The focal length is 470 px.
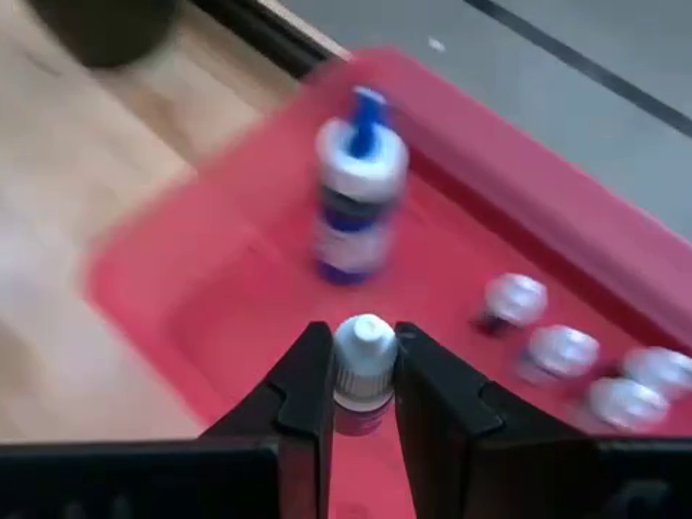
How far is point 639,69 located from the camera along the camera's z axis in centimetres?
150.7

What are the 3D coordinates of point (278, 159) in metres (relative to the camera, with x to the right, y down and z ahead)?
(-0.035, -0.052, 0.243)

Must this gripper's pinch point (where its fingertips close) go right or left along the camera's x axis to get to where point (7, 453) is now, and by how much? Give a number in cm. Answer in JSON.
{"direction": "left", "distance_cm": 3.0}

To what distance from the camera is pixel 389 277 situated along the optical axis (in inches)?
10.05

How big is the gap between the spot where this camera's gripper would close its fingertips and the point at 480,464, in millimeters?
53

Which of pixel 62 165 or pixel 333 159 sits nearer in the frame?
pixel 333 159

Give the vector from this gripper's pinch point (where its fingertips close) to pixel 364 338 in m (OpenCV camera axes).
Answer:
(-0.001, -0.003, -0.017)

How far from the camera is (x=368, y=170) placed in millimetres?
170

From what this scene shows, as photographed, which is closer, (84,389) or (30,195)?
(84,389)

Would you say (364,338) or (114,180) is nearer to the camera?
(364,338)

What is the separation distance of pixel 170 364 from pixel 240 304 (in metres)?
0.045

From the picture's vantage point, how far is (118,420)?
214 millimetres

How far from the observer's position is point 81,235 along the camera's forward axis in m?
0.253

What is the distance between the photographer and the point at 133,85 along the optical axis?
0.990 ft

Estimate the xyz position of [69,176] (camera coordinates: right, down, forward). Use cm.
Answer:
(-16.5, -5.0, 26.9)

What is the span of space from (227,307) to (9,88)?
0.715ft

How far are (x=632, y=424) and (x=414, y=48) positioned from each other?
149.5 cm

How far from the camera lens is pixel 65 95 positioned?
29.5 centimetres

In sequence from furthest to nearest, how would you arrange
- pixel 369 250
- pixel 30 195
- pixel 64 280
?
pixel 30 195 > pixel 64 280 > pixel 369 250

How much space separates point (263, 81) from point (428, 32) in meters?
1.402

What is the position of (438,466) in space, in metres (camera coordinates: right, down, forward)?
(0.014, 0.031, 0.071)

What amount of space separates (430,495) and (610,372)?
203 mm

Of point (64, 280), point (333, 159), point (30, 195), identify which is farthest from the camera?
point (30, 195)

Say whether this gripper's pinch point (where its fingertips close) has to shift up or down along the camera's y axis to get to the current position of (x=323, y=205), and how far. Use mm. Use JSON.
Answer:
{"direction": "up", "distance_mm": 41}

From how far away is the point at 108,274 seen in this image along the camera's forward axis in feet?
0.598

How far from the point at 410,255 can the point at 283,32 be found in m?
0.175

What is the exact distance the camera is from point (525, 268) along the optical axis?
0.261 metres
